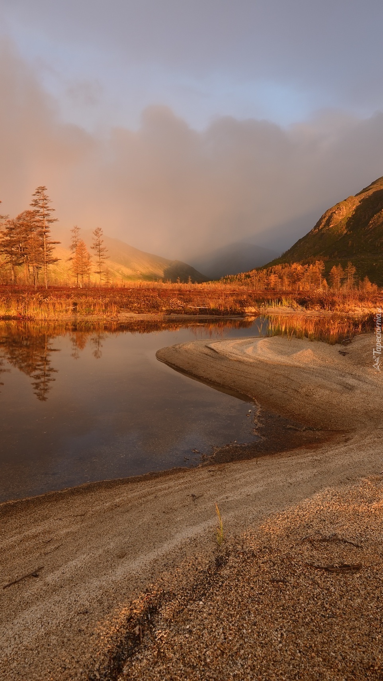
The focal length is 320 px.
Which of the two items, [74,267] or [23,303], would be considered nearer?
[23,303]

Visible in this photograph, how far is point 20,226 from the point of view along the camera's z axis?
207ft

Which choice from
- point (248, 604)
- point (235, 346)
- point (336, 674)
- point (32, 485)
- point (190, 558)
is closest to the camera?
point (336, 674)

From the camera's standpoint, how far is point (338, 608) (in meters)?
1.96

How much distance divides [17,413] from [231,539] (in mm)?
6607

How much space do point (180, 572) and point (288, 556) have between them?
0.82 meters

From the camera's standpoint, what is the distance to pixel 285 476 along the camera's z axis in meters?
4.23

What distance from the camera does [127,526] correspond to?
3.37 metres

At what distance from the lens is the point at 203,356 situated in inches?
514

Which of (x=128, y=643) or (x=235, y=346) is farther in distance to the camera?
(x=235, y=346)

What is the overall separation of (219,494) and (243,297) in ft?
143

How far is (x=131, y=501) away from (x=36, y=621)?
2.06 meters

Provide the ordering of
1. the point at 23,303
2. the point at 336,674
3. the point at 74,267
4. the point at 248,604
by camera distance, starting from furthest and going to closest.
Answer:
1. the point at 74,267
2. the point at 23,303
3. the point at 248,604
4. the point at 336,674

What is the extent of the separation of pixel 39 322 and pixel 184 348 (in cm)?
1537

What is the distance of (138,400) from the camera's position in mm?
8711

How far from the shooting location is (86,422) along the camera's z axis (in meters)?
7.23

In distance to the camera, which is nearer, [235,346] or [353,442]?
[353,442]

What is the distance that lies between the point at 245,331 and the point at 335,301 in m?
16.9

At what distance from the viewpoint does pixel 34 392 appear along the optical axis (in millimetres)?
9055

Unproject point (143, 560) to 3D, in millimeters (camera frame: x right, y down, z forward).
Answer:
(-387, 1774, 2594)

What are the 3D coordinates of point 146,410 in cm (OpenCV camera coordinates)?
(-111, 174, 800)

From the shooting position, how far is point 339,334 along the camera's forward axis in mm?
15852

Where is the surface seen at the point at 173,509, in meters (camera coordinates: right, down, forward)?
(-0.20, 1.93, 3.69)
